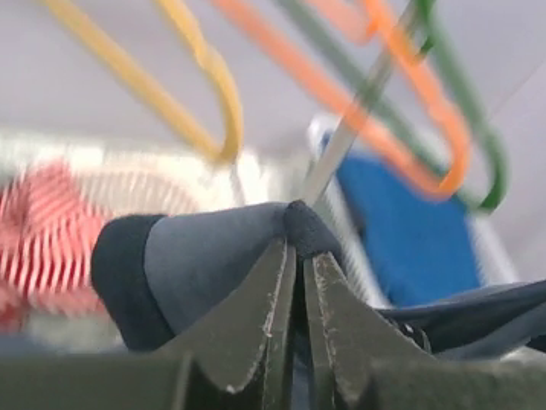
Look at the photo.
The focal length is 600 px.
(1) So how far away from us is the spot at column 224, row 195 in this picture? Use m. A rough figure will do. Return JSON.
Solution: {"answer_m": 0.88}
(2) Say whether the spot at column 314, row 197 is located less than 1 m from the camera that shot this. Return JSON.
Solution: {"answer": true}
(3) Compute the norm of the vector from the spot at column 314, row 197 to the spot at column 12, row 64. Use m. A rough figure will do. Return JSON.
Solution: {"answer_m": 0.40}
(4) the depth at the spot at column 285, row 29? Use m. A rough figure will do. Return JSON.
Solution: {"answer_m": 0.79}
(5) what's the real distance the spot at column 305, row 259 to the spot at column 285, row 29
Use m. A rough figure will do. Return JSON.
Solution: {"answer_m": 0.70}
